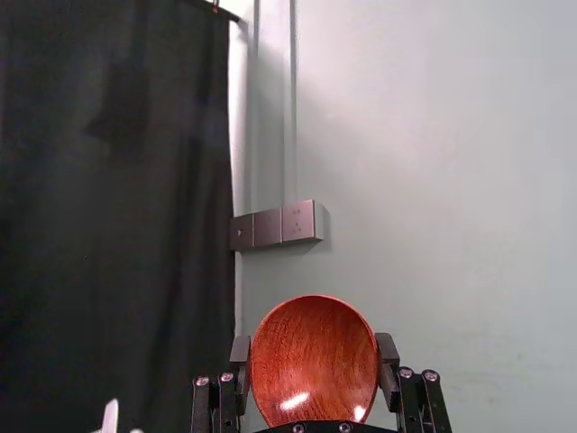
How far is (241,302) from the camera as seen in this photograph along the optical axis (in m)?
0.921

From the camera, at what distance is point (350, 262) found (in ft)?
2.480

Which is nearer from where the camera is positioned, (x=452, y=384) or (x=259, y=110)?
(x=452, y=384)

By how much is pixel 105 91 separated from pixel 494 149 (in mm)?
863

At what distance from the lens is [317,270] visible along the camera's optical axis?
802mm

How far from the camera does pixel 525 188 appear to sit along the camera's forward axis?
1.917ft

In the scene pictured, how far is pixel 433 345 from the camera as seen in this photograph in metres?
0.629

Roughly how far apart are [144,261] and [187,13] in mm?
744

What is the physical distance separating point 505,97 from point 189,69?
0.800 metres

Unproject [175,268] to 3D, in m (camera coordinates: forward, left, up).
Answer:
(0.872, 0.276, -0.126)

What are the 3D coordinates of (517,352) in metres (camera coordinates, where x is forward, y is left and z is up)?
(0.554, -0.363, -0.213)

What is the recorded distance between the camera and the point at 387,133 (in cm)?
75.4

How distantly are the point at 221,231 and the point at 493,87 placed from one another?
2.236 feet

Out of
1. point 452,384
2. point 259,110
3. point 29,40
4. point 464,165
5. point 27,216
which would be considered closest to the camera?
point 452,384

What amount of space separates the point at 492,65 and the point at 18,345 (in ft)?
3.422

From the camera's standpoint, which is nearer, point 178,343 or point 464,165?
point 464,165

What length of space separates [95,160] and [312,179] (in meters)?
0.506

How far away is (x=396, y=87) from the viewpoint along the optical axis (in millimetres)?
758

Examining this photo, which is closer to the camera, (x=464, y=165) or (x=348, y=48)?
(x=464, y=165)

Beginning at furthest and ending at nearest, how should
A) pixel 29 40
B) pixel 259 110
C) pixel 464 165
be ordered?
pixel 259 110 > pixel 29 40 > pixel 464 165

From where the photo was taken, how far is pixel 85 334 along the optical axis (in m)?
0.745

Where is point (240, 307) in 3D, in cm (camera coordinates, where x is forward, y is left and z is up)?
(91.6, 12.2, -23.2)

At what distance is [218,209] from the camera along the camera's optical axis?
3.127ft
